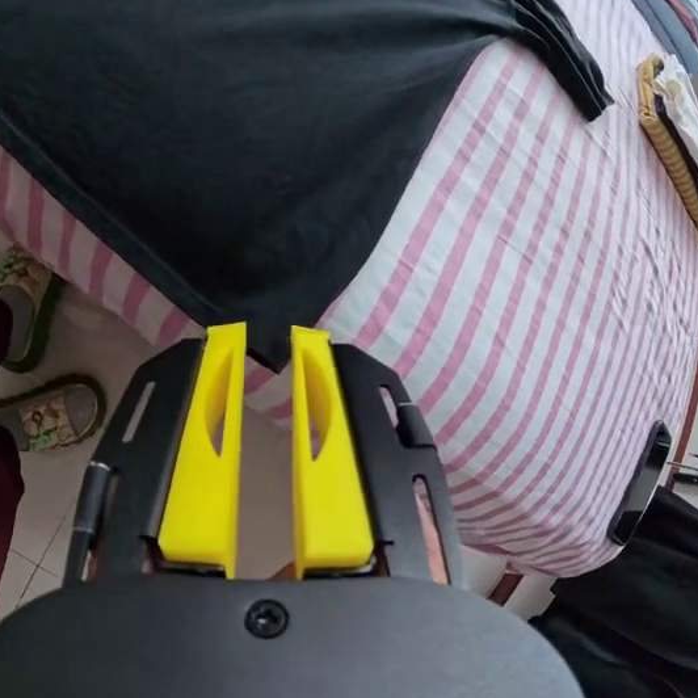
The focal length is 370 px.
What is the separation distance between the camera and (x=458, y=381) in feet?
1.039

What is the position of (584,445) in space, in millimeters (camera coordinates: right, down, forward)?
(307, 122, 424)

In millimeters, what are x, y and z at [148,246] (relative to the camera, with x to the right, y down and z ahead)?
(-134, -71, 218)

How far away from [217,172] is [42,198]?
145mm

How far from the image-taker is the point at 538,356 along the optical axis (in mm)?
369

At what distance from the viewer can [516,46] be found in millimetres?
394

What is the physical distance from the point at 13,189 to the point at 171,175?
0.471 ft

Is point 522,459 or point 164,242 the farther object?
point 522,459

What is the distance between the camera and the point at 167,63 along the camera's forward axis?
0.655ft

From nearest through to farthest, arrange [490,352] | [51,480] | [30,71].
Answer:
1. [30,71]
2. [490,352]
3. [51,480]

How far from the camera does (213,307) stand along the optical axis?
0.782 feet

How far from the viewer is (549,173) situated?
1.307 feet

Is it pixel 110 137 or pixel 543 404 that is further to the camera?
pixel 543 404

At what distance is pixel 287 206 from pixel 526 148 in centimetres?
32.4

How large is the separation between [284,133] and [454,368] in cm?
23.2

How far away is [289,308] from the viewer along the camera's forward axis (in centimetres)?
25.2

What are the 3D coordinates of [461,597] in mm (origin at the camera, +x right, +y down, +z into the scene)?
(21, 41, 53)

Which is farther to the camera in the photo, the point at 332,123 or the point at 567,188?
the point at 567,188

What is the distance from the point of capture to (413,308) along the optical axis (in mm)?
294

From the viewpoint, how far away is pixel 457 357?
12.35 inches

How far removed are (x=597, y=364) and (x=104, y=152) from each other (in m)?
0.562

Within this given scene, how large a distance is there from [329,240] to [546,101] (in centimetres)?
42.1

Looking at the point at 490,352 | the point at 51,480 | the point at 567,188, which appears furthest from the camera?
the point at 51,480
